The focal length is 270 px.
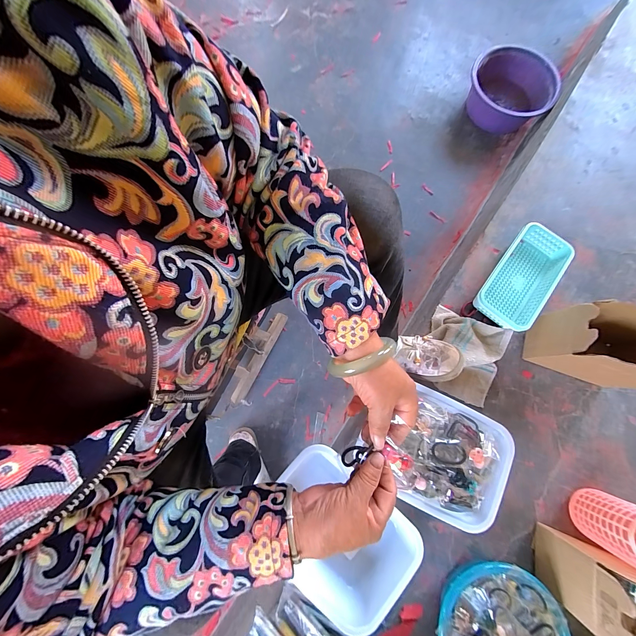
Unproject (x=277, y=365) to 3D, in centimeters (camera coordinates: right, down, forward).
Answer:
(-12.1, 14.2, 81.5)

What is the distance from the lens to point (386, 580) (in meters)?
0.51

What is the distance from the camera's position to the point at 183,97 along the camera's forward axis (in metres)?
0.17

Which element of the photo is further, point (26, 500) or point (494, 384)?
point (494, 384)

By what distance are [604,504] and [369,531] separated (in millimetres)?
588

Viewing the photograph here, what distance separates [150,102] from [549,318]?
2.369 ft

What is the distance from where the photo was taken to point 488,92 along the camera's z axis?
0.92 meters

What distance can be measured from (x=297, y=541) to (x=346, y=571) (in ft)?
1.42

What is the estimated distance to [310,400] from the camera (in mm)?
801

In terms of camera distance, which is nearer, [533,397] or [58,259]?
[58,259]

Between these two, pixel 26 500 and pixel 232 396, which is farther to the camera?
pixel 232 396

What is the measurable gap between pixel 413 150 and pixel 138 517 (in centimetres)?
116.7

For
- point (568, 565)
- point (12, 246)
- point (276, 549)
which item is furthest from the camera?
point (568, 565)

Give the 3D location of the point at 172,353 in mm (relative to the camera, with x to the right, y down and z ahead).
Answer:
(-117, 29, 217)

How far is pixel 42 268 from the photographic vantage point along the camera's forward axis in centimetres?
11.6

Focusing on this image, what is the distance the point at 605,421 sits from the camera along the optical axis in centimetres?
62.3

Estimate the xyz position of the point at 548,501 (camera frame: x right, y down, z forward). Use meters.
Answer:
(0.500, 0.399, 0.587)

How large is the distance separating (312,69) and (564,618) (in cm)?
167.9

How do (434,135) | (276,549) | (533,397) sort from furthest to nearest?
(434,135), (533,397), (276,549)

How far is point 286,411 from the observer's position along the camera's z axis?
79.5 cm

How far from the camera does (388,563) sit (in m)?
0.53

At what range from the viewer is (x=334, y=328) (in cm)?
26.0

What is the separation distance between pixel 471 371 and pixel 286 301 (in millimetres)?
529
